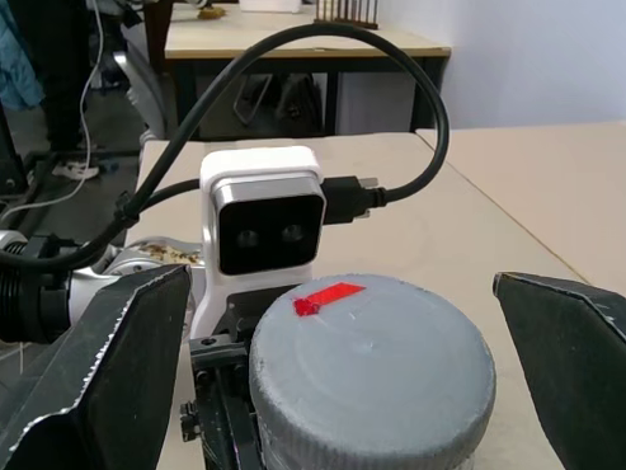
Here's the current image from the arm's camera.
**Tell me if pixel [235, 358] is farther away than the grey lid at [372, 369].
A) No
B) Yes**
B) Yes

